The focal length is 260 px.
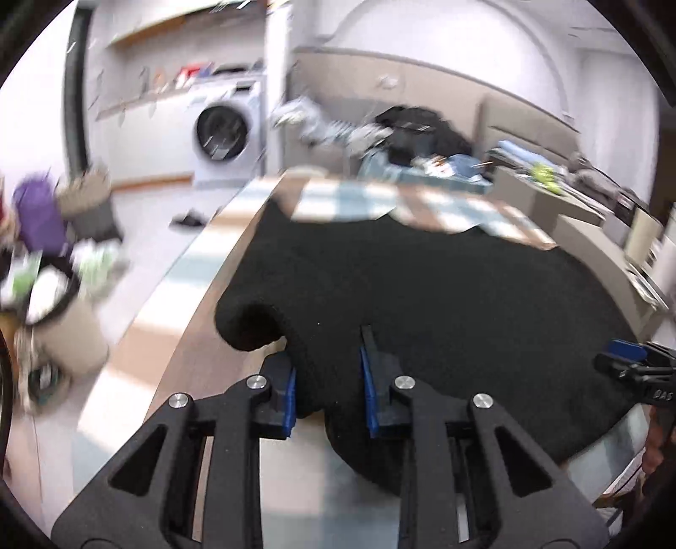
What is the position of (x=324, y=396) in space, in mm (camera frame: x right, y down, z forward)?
(-1, 48, 88)

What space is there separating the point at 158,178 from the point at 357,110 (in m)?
2.047

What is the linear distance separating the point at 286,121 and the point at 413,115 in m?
0.996

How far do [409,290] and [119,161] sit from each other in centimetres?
301.2

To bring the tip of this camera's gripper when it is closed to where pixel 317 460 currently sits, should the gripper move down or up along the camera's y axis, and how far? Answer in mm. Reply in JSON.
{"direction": "down", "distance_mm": 90}

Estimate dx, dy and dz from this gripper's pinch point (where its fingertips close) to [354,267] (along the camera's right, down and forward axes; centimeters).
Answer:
(2.8, -3.3, 14.6)

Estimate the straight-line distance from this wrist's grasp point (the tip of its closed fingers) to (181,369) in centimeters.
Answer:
14.5

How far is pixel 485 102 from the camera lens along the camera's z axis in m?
2.056

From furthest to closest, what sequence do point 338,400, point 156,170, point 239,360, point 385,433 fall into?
point 156,170 > point 239,360 > point 338,400 > point 385,433

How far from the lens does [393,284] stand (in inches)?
10.28

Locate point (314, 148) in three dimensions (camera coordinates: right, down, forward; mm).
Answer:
(-92, -831, 1725)

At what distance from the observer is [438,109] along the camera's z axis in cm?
221.8

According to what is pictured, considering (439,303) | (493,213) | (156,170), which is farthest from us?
(156,170)

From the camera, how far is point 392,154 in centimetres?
123.2

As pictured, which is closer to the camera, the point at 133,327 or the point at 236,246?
the point at 133,327

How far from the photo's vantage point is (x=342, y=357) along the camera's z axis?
0.101 metres

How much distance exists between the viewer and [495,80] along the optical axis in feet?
6.336

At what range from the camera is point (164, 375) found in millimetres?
175

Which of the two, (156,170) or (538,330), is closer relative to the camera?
(538,330)

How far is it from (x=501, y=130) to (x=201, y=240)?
3.154 metres

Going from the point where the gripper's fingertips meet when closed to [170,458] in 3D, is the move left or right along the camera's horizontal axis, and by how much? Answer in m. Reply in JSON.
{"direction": "left", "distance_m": 0.039}

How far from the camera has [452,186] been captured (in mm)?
1191

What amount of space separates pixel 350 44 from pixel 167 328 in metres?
2.834

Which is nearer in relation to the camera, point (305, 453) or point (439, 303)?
point (305, 453)

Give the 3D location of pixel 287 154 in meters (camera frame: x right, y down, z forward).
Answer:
(-0.294, -0.810, 1.768)

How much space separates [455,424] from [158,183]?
2757 millimetres

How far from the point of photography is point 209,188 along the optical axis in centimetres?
201.8
